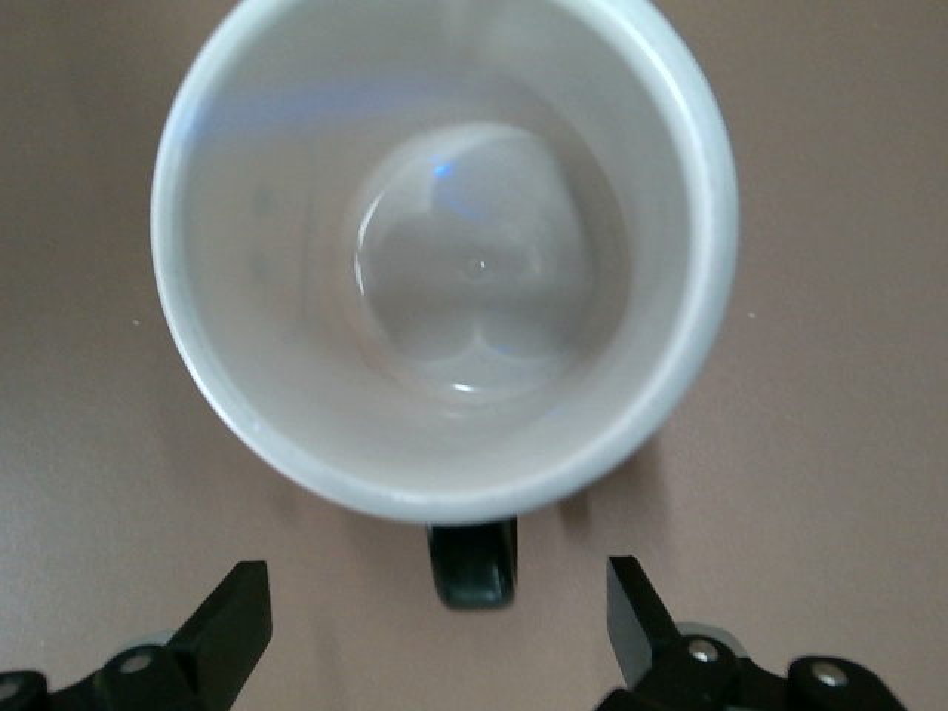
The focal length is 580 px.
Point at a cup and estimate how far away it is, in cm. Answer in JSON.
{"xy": [446, 218], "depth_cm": 17.4}
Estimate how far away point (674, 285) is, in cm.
10.5
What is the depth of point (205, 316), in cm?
10.1
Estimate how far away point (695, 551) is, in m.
0.18
